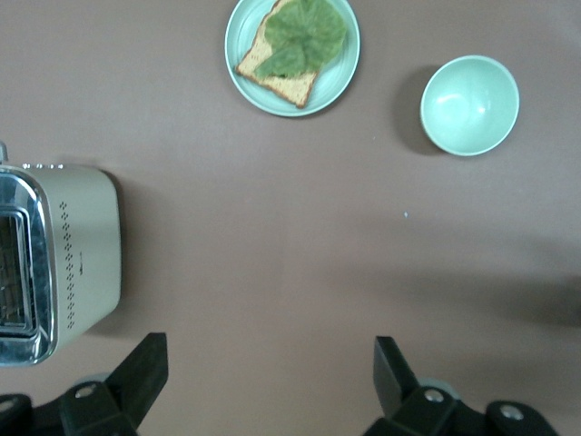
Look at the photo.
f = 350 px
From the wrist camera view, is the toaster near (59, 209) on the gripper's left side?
Yes.

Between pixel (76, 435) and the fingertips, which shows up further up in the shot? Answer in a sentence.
In the shot, the fingertips appear further up.

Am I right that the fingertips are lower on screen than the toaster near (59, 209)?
Yes.

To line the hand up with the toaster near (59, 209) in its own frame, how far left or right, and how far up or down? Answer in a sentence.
In the gripper's own frame, pointing the fingers straight at the toaster near (59, 209) calls for a shift of 282mm to the left and 54mm up.

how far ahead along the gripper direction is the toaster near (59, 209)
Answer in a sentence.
The approach-axis offset between the TCP and the toaster near (59, 209) is 276mm.

